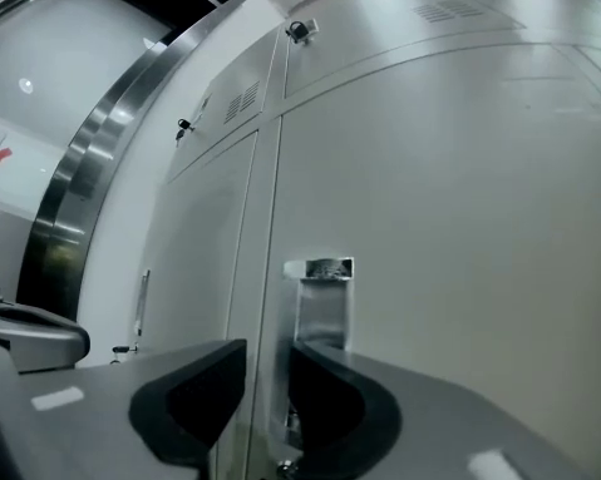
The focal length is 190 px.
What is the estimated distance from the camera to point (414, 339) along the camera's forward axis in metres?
0.067

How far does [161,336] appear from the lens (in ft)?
0.551

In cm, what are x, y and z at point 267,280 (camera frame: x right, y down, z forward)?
(-2.0, 2.5, 11.5)

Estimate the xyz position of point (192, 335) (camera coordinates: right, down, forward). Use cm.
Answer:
(-9.3, 8.5, 13.8)

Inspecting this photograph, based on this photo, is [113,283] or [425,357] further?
[113,283]

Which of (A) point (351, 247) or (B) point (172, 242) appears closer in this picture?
(A) point (351, 247)

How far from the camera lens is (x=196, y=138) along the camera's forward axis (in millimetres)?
303

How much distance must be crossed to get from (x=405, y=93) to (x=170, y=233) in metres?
0.298

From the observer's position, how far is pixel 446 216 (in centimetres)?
7.5

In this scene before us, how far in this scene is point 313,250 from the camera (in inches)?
4.14

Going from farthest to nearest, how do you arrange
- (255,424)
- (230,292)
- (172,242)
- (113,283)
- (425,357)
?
(113,283) > (172,242) > (230,292) > (255,424) > (425,357)

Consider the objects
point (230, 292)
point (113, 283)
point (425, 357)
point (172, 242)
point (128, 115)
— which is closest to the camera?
point (425, 357)

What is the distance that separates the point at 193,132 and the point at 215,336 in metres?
0.400

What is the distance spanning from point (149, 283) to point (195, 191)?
0.518ft

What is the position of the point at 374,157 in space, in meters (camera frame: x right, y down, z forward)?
(0.043, -0.047, 0.102)

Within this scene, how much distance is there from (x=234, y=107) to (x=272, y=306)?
0.299m

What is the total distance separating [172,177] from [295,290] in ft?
1.170

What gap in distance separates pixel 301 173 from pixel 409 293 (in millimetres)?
98

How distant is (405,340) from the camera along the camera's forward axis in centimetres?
6.9

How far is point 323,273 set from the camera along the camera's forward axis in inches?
3.85

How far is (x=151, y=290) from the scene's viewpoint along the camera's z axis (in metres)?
0.218

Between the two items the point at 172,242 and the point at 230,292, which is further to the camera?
the point at 172,242

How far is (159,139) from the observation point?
1.181 feet
